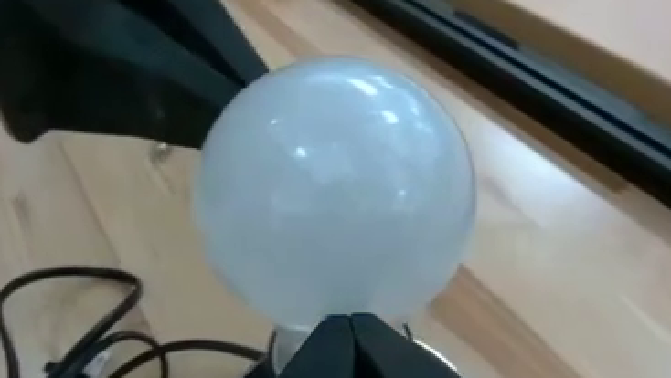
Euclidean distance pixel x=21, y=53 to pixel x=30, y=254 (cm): 19.1
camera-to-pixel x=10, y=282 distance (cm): 28.8
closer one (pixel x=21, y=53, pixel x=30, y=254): pixel x=21, y=53
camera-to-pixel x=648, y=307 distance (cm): 25.5
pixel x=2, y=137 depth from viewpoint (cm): 38.0
